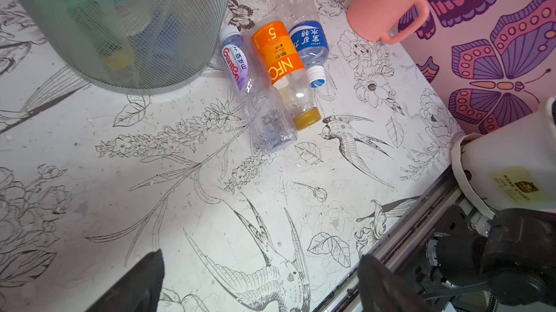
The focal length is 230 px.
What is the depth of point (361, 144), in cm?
39.2
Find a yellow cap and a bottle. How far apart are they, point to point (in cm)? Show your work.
Yellow cap: at (310, 116), depth ≈ 32.7 cm
Bottle: at (267, 115), depth ≈ 31.5 cm
Gap in the image plane ≈ 6.2 cm
Depth gap = 32.7 - 31.5 = 1.2 cm
Straight-line distance = √(gap in the image plane² + depth gap²) = √(6.2² + 1.2²) = 6.3 cm
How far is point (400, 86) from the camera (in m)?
0.48
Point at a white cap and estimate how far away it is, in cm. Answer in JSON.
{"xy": [317, 74], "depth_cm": 35.5}
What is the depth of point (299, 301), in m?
0.28
